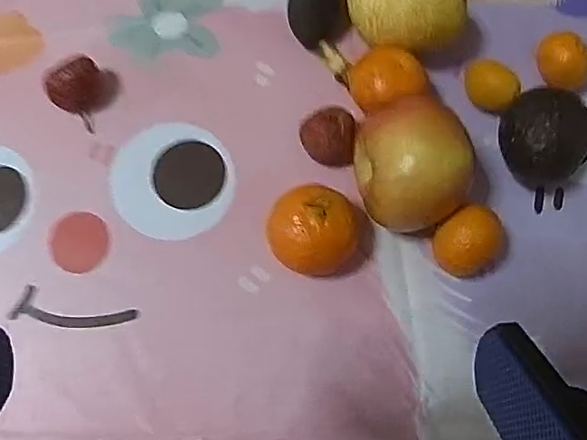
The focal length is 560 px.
Question: When adding a border on one side to centre the yellow-red apple, which side gets the border, left or right?
Answer: right

Question: After a horizontal mirror of the image, is the yellow-red apple found to the left or right of the larger mandarin at pixel [314, 232]?
Answer: left

Question: If a flashlight at the larger mandarin at pixel [314, 232] were aimed straight at the pale yellow pear, which way across the photo would its beam point, right or left?
Answer: right

